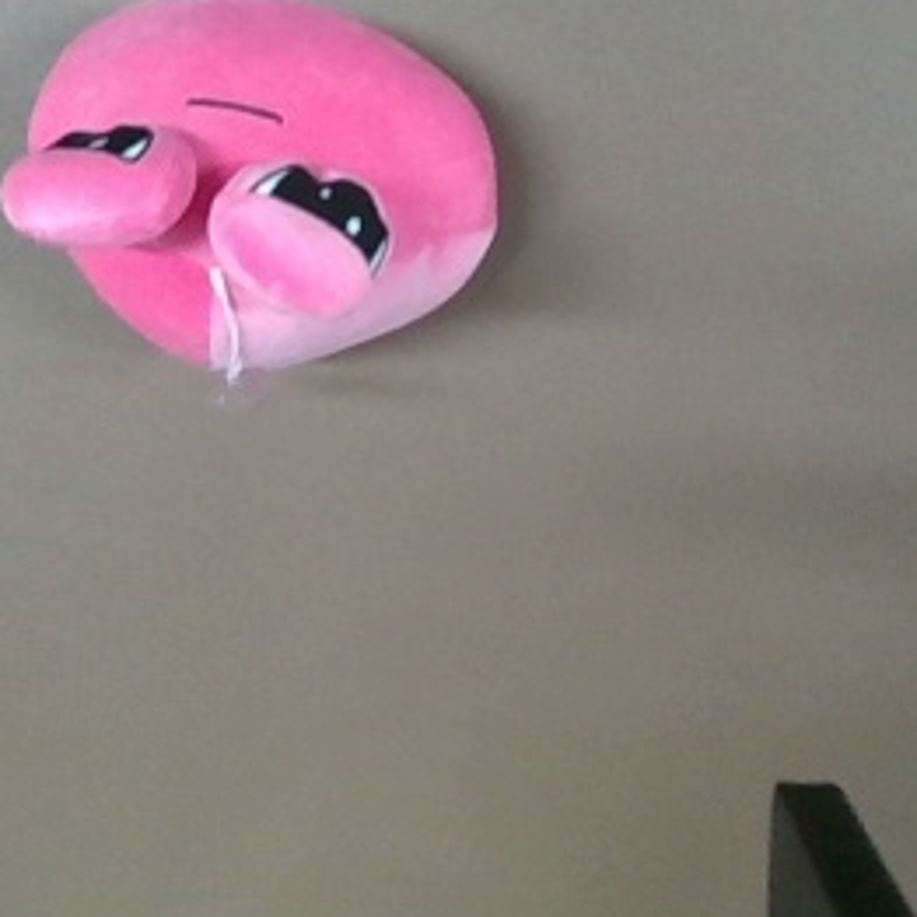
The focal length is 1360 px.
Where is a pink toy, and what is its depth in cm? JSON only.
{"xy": [250, 166], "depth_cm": 44.3}
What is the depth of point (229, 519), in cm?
63.1
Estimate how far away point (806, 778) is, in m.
0.637
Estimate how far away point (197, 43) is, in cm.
46.6
